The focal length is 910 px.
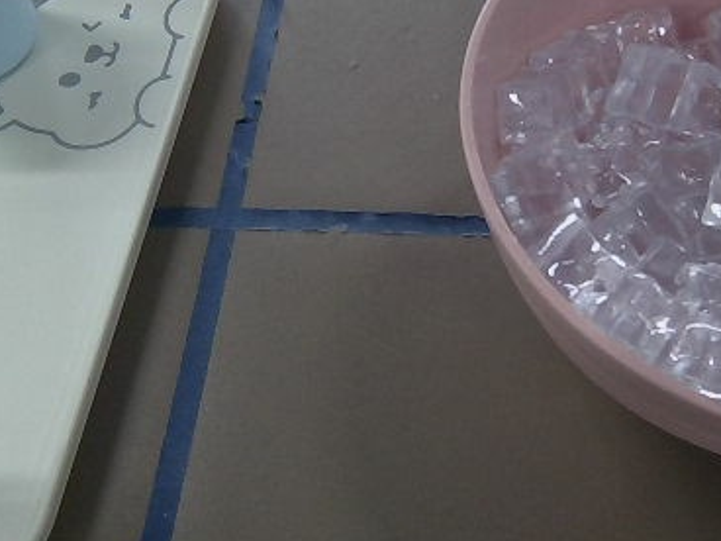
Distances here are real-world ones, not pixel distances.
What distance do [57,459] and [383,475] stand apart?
0.107 metres

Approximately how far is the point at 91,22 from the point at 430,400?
0.791 ft

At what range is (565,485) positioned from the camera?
29.1cm

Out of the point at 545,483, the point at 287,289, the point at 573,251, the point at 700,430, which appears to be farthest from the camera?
the point at 287,289

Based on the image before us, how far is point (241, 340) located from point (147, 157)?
0.313 feet

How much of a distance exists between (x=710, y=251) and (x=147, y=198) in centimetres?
20.6

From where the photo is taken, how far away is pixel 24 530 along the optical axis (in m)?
0.304

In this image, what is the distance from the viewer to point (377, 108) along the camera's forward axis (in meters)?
0.379

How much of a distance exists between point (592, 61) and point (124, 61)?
0.211 metres

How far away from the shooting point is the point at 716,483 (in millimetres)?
285

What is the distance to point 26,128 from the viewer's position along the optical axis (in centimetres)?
39.3

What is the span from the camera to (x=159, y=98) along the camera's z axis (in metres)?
0.394

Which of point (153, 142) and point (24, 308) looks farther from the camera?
point (153, 142)

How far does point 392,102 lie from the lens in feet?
1.246

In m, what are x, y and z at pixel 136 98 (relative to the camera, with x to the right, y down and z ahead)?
(-0.095, -0.073, 0.395)

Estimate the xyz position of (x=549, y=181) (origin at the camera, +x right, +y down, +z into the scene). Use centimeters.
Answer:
(5.7, -2.7, 27.2)

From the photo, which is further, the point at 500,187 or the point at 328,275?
the point at 328,275

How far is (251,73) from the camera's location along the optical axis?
1.303ft

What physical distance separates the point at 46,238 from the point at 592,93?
8.43 inches

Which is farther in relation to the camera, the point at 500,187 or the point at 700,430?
the point at 500,187

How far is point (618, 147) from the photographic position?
0.287 meters

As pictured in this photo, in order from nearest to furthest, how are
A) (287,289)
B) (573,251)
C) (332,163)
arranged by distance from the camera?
(573,251) < (287,289) < (332,163)

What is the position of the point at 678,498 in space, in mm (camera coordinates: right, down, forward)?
(101, 73, 284)
